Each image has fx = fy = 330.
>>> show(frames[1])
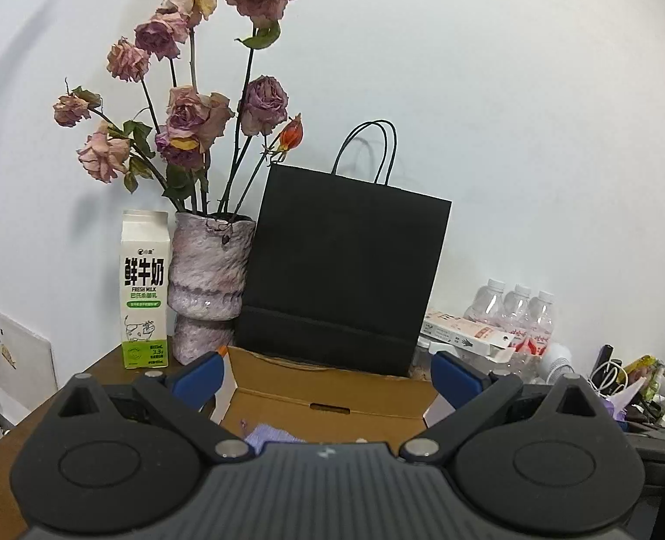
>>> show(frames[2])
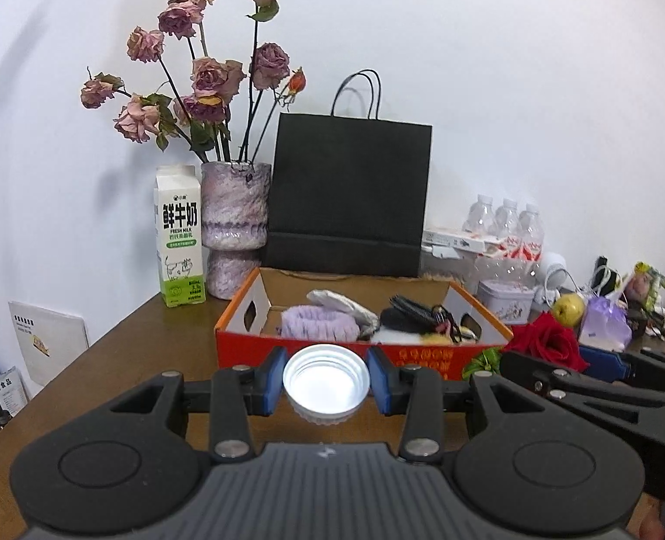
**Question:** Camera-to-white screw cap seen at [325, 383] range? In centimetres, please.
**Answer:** 13.4

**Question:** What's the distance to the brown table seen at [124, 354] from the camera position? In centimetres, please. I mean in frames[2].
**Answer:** 34.5

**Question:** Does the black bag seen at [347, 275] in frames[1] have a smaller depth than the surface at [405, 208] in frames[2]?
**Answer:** Yes

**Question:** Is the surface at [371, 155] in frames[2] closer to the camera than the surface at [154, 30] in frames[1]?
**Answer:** No

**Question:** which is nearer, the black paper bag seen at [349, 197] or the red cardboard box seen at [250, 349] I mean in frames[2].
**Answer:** red cardboard box

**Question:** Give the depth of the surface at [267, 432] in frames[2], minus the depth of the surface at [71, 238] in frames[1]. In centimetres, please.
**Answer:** -28.0

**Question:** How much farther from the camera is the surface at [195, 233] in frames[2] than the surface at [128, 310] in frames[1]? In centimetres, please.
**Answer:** 10.8

